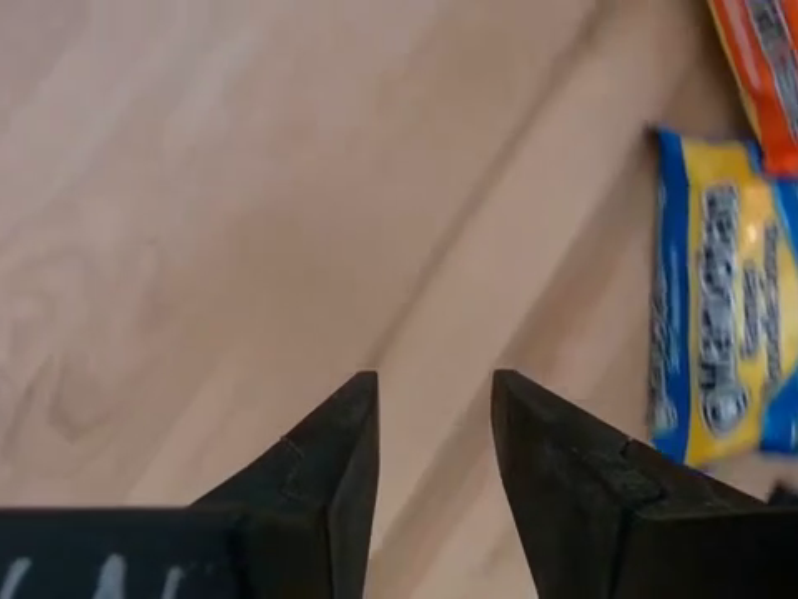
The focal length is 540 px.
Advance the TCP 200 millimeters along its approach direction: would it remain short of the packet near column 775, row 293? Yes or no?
No.

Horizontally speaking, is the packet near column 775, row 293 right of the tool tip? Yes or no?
Yes.

